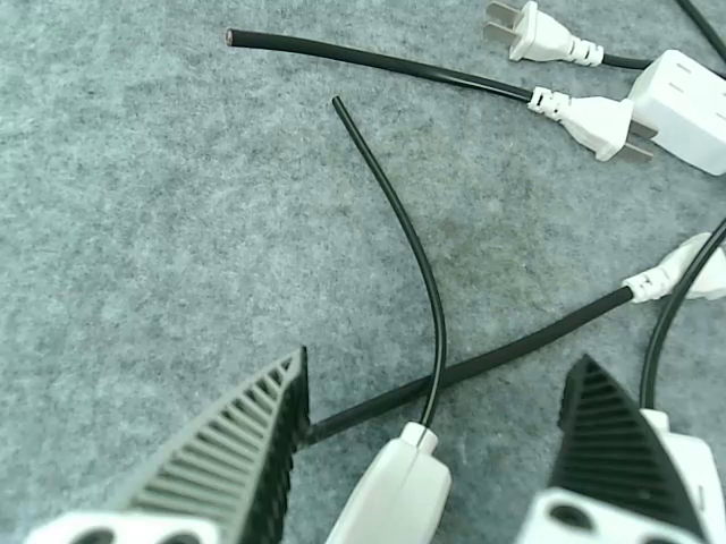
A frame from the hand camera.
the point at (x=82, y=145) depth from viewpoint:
179 mm
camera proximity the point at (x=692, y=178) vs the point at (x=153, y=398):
the point at (x=153, y=398)
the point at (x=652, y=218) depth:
204 mm
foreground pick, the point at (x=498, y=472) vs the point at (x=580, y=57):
the point at (x=498, y=472)
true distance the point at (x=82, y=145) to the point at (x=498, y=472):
178 mm
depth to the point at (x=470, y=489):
160 mm
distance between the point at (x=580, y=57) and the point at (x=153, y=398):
213 mm
